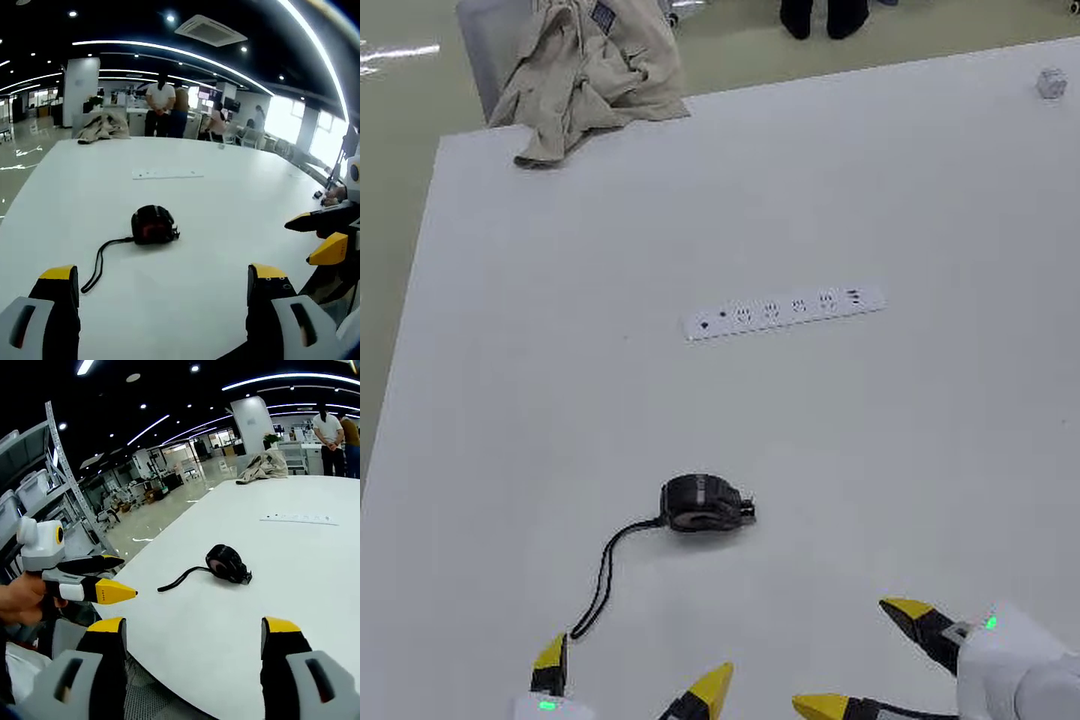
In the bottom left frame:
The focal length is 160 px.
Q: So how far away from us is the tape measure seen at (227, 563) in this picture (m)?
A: 0.332 m
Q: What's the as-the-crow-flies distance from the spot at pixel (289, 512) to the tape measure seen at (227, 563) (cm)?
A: 37.5 cm
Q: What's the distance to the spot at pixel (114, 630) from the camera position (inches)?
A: 4.5 in
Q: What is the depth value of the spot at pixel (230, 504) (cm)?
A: 73.8 cm
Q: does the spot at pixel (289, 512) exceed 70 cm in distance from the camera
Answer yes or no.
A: no
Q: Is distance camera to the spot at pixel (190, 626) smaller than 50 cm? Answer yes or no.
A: yes
